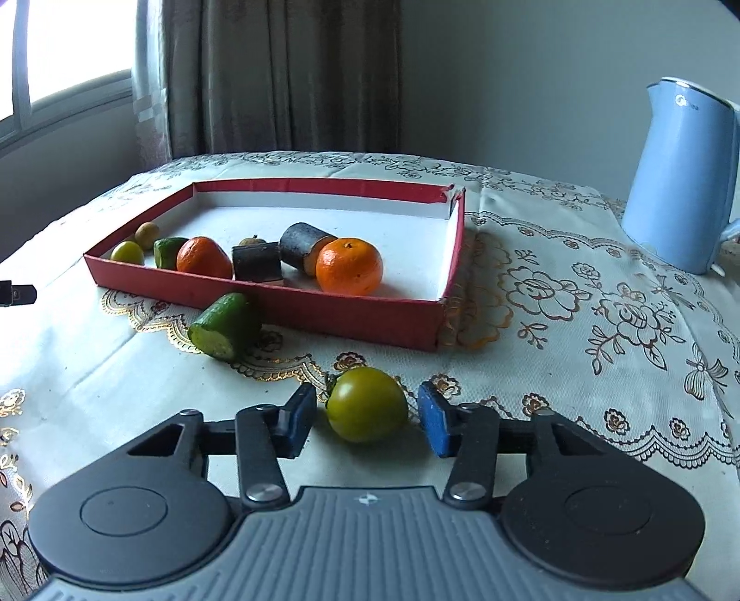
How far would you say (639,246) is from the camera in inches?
12.69

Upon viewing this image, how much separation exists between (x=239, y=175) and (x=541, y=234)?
0.432 meters

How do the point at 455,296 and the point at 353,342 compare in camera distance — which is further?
the point at 455,296

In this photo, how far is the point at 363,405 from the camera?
0.135m

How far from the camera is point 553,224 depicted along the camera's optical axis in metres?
0.348

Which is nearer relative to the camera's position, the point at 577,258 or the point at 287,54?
the point at 577,258

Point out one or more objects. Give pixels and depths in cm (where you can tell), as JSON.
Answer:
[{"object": "table", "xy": [577, 333], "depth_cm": 20.5}, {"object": "cut green fruit", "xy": [222, 326], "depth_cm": 17.4}, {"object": "blue kettle", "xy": [680, 175]}, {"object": "green tomato", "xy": [367, 403], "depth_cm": 13.6}, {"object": "red tray", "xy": [323, 309], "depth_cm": 19.0}]

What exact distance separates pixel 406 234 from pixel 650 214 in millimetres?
314

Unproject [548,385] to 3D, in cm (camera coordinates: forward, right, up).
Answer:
(17.1, 10.1, -4.3)

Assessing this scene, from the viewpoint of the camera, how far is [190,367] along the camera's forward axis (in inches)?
7.24

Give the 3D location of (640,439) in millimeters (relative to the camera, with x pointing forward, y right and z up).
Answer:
(135, 150, -72)

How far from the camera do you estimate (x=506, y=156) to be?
38.21 inches

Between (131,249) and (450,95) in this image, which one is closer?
(131,249)

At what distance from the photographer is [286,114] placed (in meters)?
0.856

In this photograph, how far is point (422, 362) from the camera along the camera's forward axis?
188 mm

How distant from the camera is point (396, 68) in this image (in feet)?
3.436

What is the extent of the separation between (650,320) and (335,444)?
25.7cm

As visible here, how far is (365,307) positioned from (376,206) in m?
0.187
